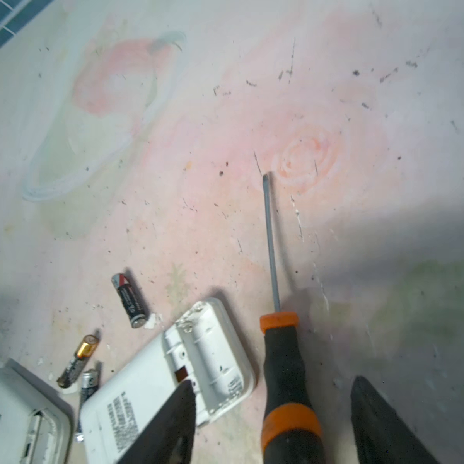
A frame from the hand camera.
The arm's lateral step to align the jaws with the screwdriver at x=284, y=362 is 0.8 cm to the right.
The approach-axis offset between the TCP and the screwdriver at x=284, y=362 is 2.0 cm.
